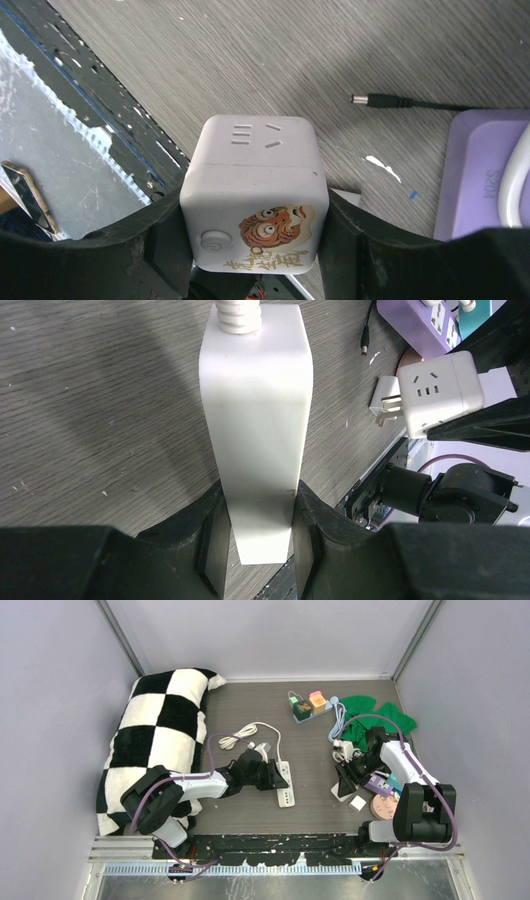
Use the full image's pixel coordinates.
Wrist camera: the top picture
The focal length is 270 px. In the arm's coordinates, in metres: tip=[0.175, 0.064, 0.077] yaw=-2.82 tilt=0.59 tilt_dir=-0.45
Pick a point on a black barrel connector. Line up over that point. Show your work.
Black barrel connector: at (373, 101)
Spot straight below the gripper: (298, 137)
Gap right in the picture ≈ 0.050 m
Gap up in the picture ≈ 0.038 m
Picture right, in the arm's axes = (cos(yaw), sin(yaw)) = (cos(-2.82), sin(-2.82)) = (-0.949, -0.316)
Picture up, in the arm's axes = (-sin(yaw), cos(yaw)) = (0.316, -0.949)
Move = gap right × picture right + gap up × picture up = 0.050 × (-0.949, -0.316) + 0.038 × (0.316, -0.949) = (-0.035, -0.052) m
New position = tip + move = (0.175, 0.064) + (-0.035, -0.052) = (0.140, 0.012) m
Length of the move = √((-0.035)² + (-0.052)²) = 0.063 m
Already lined up (within 0.02 m)? 0.063 ≥ 0.02, so no
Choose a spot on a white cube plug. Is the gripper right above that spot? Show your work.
White cube plug: at (255, 187)
Spot straight below the gripper: (298, 137)
Gap right in the picture ≈ 0.020 m (measured in the arm's xy plane; from this camera angle, the point appears left of the landing spot)
Gap up in the picture ≈ 0.029 m (measured in the arm's xy plane; from this camera angle, the point appears below the landing spot)
Picture right, in the arm's axes = (cos(yaw), sin(yaw)) = (cos(-2.82), sin(-2.82)) = (-0.949, -0.316)
Picture up, in the arm's axes = (-sin(yaw), cos(yaw)) = (0.316, -0.949)
Move = gap right × picture right + gap up × picture up = 0.020 × (-0.949, -0.316) + 0.029 × (0.316, -0.949) = (-0.010, -0.034) m
New position = tip + move = (0.175, 0.064) + (-0.010, -0.034) = (0.165, 0.030) m
Length of the move = √((-0.010)² + (-0.034)²) = 0.035 m
Lined up (within 0.02 m)? 0.035 ≥ 0.02, so no
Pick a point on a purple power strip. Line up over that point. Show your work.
Purple power strip: at (478, 168)
Spot straight below the gripper: (298, 137)
Gap right in the picture ≈ 0.102 m
Gap up in the picture ≈ 0.021 m (measured in the arm's xy plane; from this camera angle, the point appears below the landing spot)
Picture right, in the arm's axes = (cos(yaw), sin(yaw)) = (cos(-2.82), sin(-2.82)) = (-0.949, -0.316)
Picture up, in the arm's axes = (-sin(yaw), cos(yaw)) = (0.316, -0.949)
Move = gap right × picture right + gap up × picture up = 0.102 × (-0.949, -0.316) + 0.021 × (0.316, -0.949) = (-0.090, -0.052) m
New position = tip + move = (0.175, 0.064) + (-0.090, -0.052) = (0.085, 0.012) m
Length of the move = √((-0.090)² + (-0.052)²) = 0.104 m
Already lined up (within 0.02 m)? 0.104 ≥ 0.02, so no
